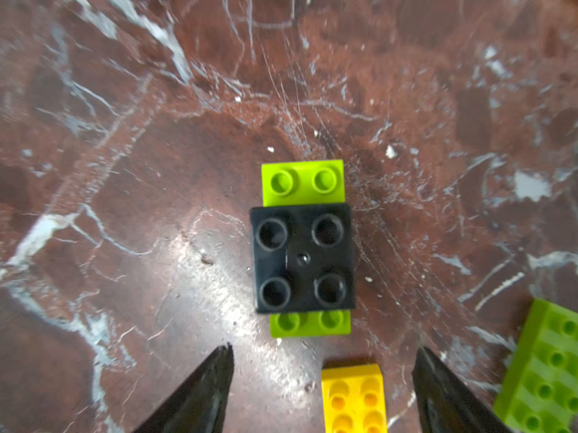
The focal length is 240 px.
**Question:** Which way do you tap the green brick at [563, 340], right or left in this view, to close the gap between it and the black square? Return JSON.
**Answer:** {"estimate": "left"}

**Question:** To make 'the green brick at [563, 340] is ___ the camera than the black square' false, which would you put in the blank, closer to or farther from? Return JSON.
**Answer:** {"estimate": "closer to"}

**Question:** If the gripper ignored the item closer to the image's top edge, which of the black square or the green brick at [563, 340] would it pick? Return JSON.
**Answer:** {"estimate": "the green brick"}

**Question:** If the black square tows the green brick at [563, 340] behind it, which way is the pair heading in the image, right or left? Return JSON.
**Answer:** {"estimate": "left"}

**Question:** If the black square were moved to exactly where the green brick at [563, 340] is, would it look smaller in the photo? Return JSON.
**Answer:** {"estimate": "yes"}

